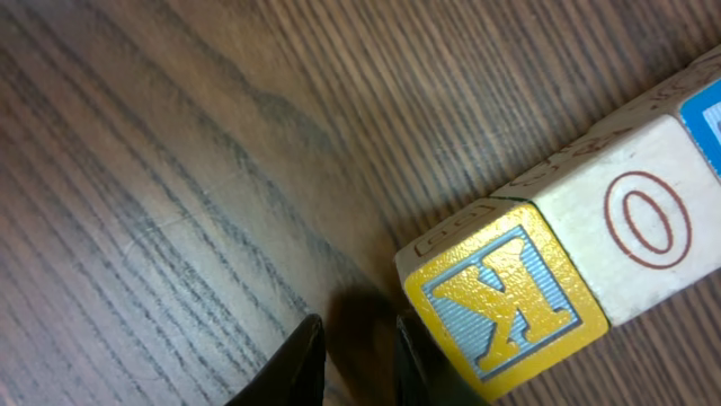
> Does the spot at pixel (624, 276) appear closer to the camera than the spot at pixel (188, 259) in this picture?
yes
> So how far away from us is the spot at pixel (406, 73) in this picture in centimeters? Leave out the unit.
9.9
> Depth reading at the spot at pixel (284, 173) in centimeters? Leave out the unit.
10.2
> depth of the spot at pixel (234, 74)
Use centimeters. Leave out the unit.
10.2
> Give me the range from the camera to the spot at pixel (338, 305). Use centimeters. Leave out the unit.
10.3
